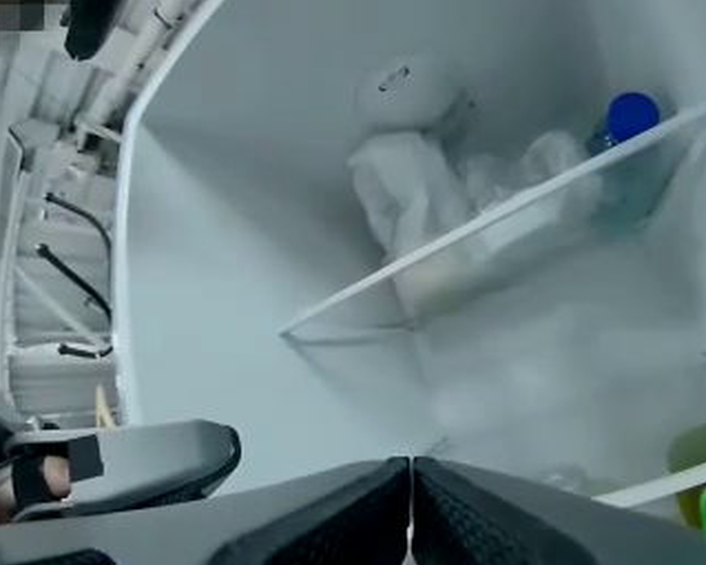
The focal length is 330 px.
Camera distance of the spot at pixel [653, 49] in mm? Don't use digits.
one hundred fifty-seven millimetres

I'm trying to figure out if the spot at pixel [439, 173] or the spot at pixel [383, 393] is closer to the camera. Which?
the spot at pixel [439, 173]

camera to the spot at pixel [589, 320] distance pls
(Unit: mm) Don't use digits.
three hundred eighty-four millimetres

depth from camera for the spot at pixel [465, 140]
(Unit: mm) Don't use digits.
four hundred thirty millimetres

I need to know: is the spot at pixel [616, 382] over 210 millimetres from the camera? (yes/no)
yes

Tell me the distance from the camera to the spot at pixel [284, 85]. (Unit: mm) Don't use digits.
three hundred seventeen millimetres

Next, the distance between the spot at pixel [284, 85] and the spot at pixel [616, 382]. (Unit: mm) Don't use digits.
five hundred thirty-nine millimetres

